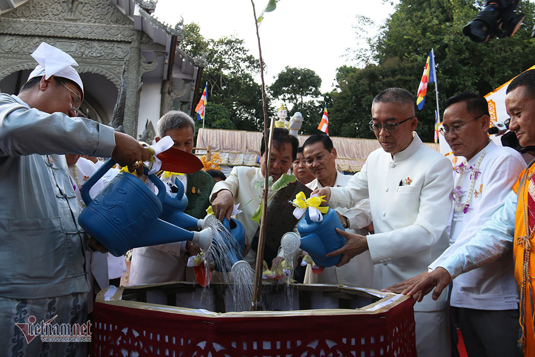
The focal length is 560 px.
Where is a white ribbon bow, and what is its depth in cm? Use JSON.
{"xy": [157, 150], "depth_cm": 175.9}
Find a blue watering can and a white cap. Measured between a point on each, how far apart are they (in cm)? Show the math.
Blue watering can: pixel (130, 214), depth ≈ 168.2 cm
White cap: pixel (54, 65), depth ≈ 190.1 cm
Difference across the image ≈ 58.7 cm
Depth difference = 190.1 - 168.2 = 21.9 cm
Distance = sqrt(difference across the image^2 + depth difference^2) = sqrt(58.7^2 + 21.9^2) = 62.7 cm
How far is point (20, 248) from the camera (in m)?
1.686
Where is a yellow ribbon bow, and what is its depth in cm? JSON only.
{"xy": [310, 206], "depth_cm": 199.6}
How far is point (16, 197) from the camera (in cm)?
170.9
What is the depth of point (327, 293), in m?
2.002
